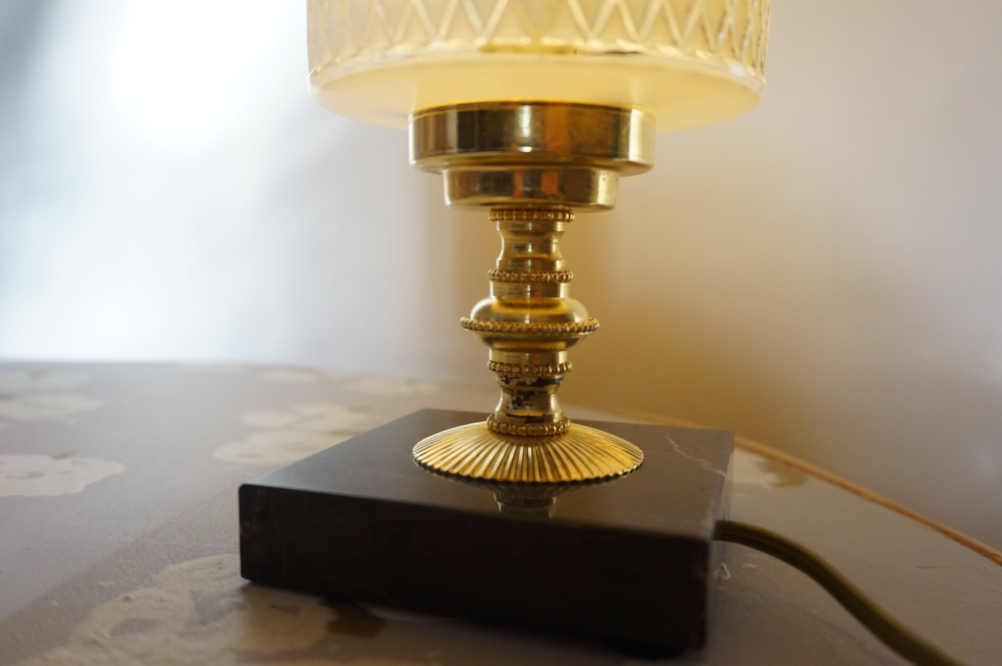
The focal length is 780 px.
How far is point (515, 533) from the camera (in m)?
0.201
